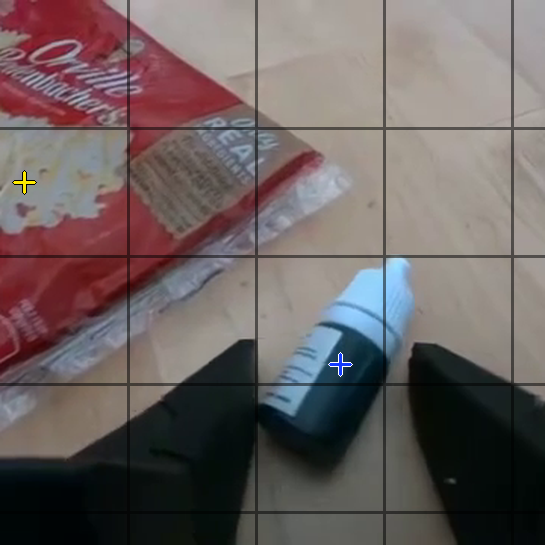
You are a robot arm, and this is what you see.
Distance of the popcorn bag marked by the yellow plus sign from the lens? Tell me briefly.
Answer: Roughly 12.6 cm.
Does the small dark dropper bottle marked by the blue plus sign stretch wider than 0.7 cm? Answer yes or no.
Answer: yes
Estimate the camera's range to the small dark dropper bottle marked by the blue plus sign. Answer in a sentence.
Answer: The depth is 9.9 cm.
